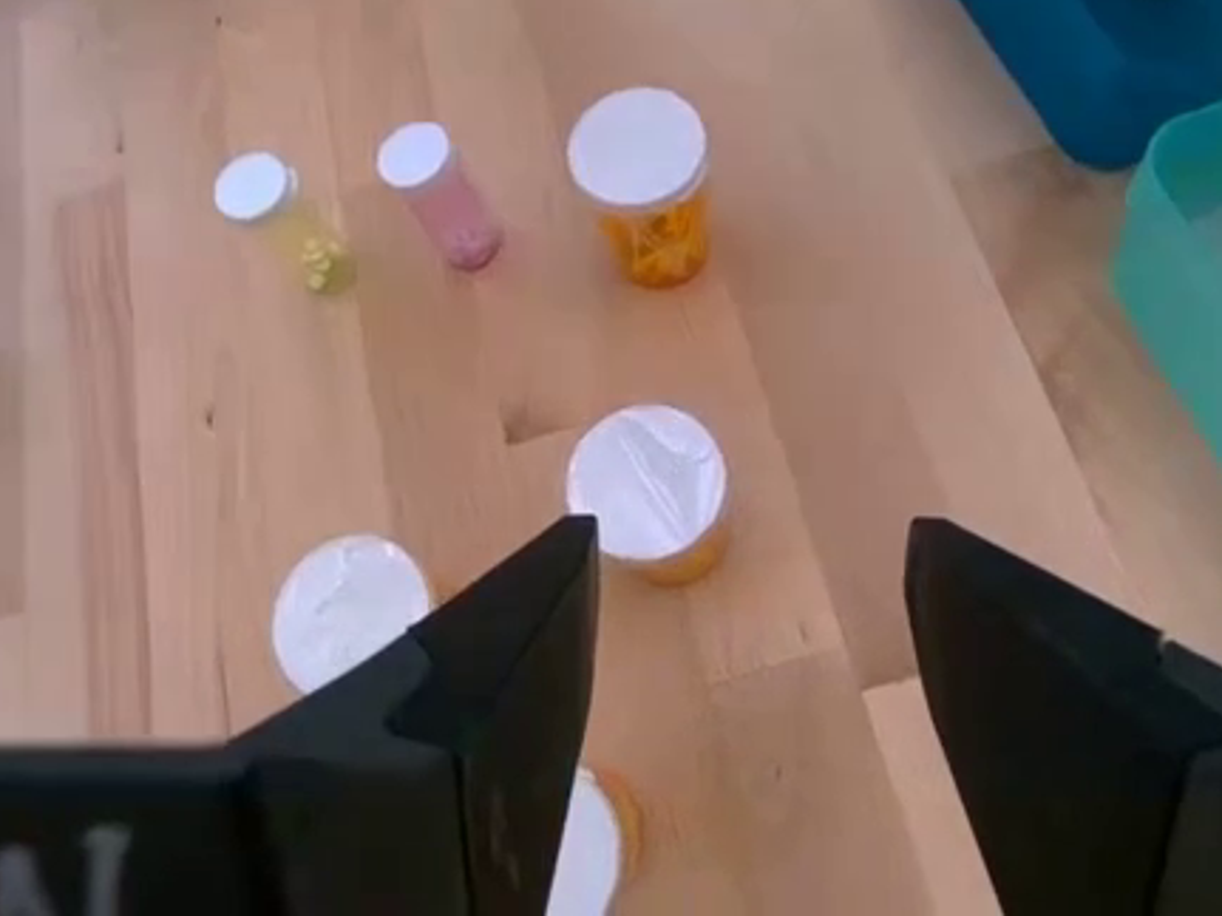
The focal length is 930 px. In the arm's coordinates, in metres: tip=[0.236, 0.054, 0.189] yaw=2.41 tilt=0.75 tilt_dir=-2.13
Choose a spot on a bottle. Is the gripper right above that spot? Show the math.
Bottle: at (259, 197)
Spot straight below the gripper: (809, 696)
Offset right in the image ≈ -0.176 m
Offset up in the image ≈ 0.159 m
Image right, in the arm's axes = (cos(yaw), sin(yaw)) = (cos(2.41), sin(2.41)) = (-0.744, 0.668)
Image up, in the arm's axes = (-sin(yaw), cos(yaw)) = (-0.668, -0.744)
Move = offset right × image right + offset up × image up = -0.176 × (-0.744, 0.668) + 0.159 × (-0.668, -0.744) = (0.025, -0.236) m
Target = tip + move = (0.236, 0.054) + (0.025, -0.236) = (0.261, -0.182) m
Length of the move = √(0.025² + (-0.236)²) = 0.237 m
Lined up (within 0.02 m)? 0.237 ≥ 0.02, so no
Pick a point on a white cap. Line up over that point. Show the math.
White cap: at (636, 151)
Spot straight below the gripper: (809, 696)
Offset right in the image ≈ -0.046 m
Offset up in the image ≈ 0.163 m
Image right, in the arm's axes = (cos(yaw), sin(yaw)) = (cos(2.41), sin(2.41)) = (-0.744, 0.668)
Image up, in the arm's axes = (-sin(yaw), cos(yaw)) = (-0.668, -0.744)
Move = offset right × image right + offset up × image up = -0.046 × (-0.744, 0.668) + 0.163 × (-0.668, -0.744) = (-0.075, -0.152) m
Target = tip + move = (0.236, 0.054) + (-0.075, -0.152) = (0.161, -0.098) m
Length of the move = √((-0.075)² + (-0.152)²) = 0.169 m
Lined up before the move (within 0.02 m)? 0.169 ≥ 0.02, so no
